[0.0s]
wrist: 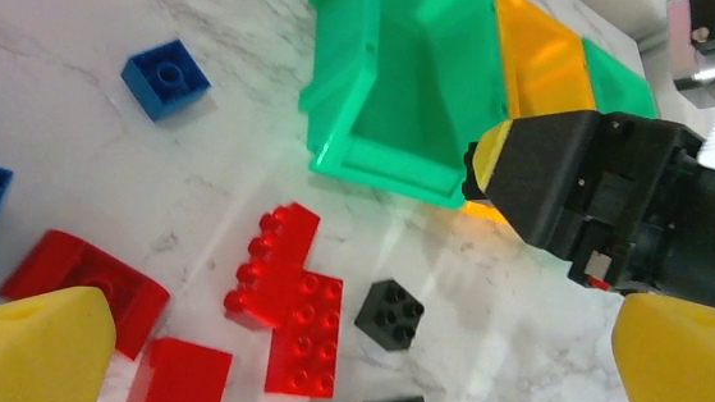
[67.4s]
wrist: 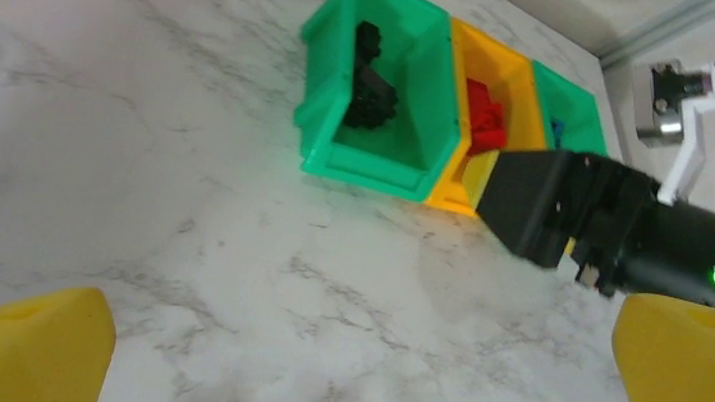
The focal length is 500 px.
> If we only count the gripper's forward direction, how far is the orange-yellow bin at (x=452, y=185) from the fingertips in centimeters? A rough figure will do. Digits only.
30
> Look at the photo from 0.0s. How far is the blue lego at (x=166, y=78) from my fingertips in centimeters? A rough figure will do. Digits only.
22
